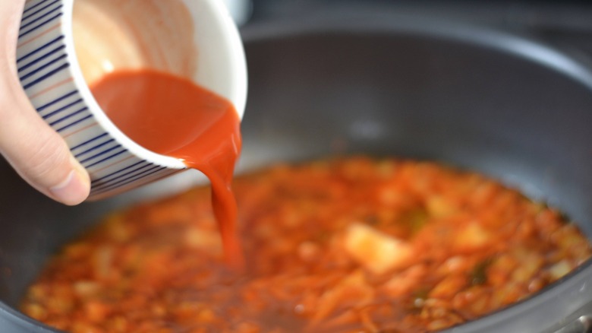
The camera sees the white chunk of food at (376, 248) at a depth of 48.3 centimetres.
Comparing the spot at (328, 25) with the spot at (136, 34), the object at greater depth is the spot at (328, 25).
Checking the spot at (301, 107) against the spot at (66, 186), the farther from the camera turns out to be the spot at (301, 107).
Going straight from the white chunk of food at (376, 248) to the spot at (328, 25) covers 12.0 centimetres.
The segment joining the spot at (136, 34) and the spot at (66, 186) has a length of 8.6 centimetres.
